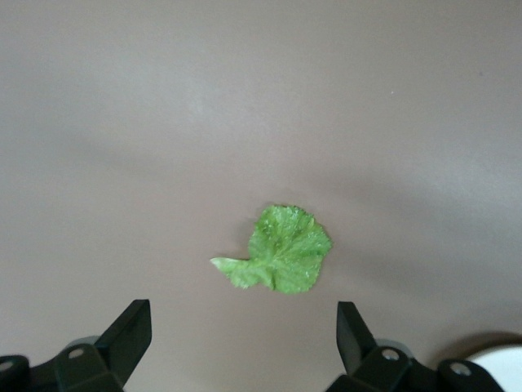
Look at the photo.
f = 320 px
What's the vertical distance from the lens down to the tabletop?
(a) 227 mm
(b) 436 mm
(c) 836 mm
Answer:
(b)
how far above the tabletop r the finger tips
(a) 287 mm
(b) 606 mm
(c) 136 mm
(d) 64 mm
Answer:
(a)
